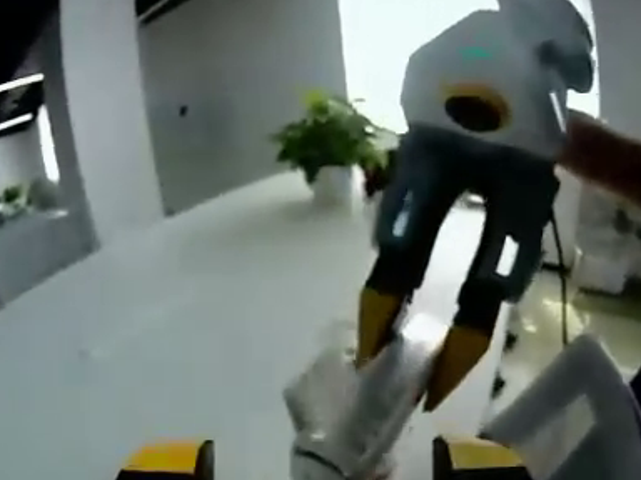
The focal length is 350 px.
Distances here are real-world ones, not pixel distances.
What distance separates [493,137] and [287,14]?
2763 mm

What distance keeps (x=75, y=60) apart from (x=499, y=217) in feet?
9.271

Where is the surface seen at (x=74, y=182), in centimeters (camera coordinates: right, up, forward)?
(-186.9, 51.3, 222.3)

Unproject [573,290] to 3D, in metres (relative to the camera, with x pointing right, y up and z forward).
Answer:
(1.414, -0.228, 1.596)

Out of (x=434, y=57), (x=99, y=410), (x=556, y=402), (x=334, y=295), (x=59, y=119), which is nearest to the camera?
(x=434, y=57)

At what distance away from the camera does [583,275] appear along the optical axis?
5.094 feet

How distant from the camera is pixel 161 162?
3.100m

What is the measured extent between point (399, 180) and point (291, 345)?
36.8cm

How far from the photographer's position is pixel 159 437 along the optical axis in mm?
338

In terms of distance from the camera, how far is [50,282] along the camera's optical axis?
2.732 ft

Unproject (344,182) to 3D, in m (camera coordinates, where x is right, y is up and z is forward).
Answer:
(0.076, 0.181, 1.097)

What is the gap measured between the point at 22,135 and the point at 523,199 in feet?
18.218

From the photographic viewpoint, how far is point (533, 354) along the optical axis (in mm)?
1242

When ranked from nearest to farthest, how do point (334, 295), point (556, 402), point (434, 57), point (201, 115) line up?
point (434, 57), point (556, 402), point (334, 295), point (201, 115)

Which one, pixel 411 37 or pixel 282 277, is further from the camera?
pixel 411 37

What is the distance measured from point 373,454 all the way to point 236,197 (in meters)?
1.359

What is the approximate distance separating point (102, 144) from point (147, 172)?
518 millimetres

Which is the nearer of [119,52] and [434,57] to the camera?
[434,57]

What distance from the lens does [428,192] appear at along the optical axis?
0.557 feet

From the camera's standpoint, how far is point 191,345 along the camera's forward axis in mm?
507

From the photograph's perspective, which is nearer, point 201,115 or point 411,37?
point 411,37

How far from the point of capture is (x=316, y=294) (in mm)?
620

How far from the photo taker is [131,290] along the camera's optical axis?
0.712 meters
